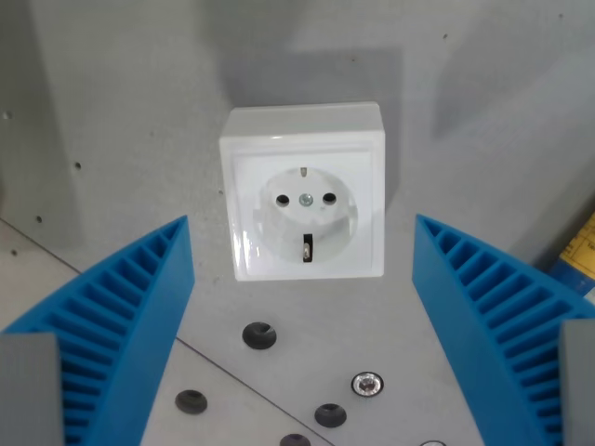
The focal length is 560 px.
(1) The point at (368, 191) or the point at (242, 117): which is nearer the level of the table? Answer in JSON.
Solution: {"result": "point at (242, 117)"}
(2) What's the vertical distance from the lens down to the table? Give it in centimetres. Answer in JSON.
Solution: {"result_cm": 24.4}
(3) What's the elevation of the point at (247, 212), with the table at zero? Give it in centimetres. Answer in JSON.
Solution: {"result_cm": 4.7}
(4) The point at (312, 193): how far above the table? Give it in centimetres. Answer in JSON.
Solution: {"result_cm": 3.6}
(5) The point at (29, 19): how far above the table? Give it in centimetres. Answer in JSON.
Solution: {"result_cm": 0.0}
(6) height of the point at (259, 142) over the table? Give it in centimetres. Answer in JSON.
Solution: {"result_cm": 4.8}
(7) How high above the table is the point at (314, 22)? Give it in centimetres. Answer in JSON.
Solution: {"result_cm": 0.0}
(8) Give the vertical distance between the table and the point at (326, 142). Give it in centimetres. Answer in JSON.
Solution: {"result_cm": 4.8}
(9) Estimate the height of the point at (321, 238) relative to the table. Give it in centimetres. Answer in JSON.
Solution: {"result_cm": 3.8}
